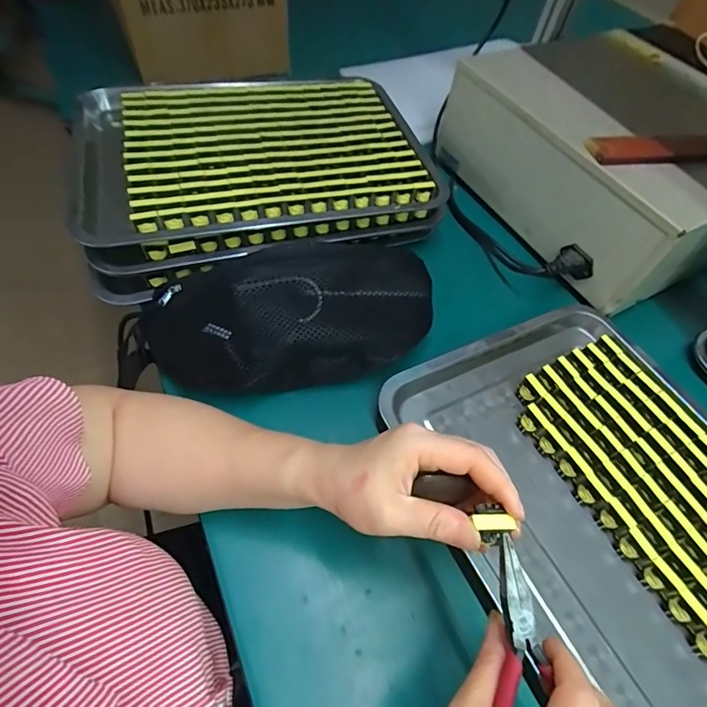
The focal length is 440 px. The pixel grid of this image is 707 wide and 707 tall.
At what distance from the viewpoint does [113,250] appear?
1.355ft

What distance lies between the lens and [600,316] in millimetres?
482

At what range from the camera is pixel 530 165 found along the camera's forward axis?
54.5 cm

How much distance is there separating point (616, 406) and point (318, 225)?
0.351m

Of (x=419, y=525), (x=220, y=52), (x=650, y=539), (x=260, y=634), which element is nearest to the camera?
(x=419, y=525)

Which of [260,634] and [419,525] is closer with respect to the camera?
[419,525]

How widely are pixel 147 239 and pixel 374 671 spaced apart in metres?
0.395

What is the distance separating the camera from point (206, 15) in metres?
0.614

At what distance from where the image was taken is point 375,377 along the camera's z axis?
0.421 metres

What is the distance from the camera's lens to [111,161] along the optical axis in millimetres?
537

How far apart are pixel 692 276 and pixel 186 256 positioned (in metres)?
0.605

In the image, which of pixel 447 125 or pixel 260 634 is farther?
pixel 447 125

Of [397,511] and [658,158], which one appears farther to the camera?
[658,158]

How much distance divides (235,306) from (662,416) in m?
0.413

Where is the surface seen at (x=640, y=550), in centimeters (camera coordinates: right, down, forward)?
(22.7, 15.5, 34.5)

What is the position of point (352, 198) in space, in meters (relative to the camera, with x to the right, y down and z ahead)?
(-0.001, -0.166, 0.466)

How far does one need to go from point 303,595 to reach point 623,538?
25.8cm

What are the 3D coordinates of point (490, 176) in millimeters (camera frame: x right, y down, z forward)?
(182, -235, 579)

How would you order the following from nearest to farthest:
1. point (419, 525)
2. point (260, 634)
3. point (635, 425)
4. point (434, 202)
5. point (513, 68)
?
point (419, 525) → point (260, 634) → point (635, 425) → point (434, 202) → point (513, 68)

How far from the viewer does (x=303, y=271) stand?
401mm

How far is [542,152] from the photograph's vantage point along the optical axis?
0.533 meters

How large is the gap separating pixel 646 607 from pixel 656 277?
1.019ft

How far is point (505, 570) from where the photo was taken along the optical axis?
0.742ft
